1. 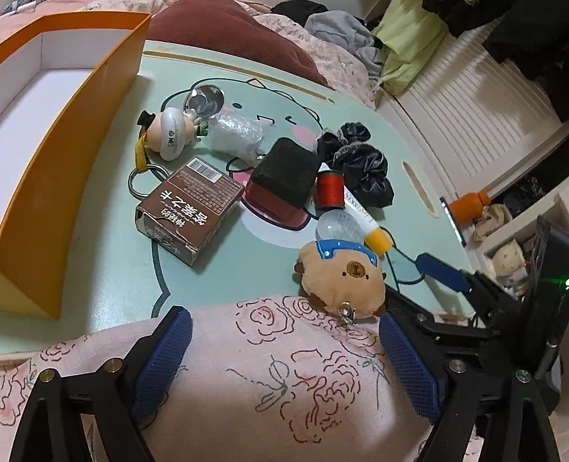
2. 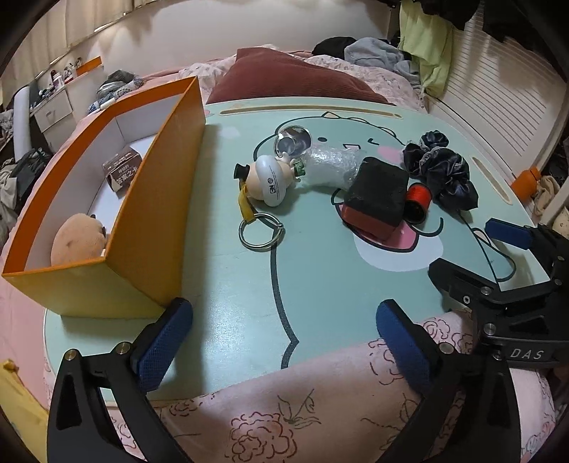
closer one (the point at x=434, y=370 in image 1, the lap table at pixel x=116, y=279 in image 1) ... point at x=434, y=370 in image 1
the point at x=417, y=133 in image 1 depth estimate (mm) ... 833
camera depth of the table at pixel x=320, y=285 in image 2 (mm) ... 120
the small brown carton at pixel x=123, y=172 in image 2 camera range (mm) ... 152
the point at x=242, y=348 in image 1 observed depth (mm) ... 101
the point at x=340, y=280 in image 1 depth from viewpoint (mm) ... 135
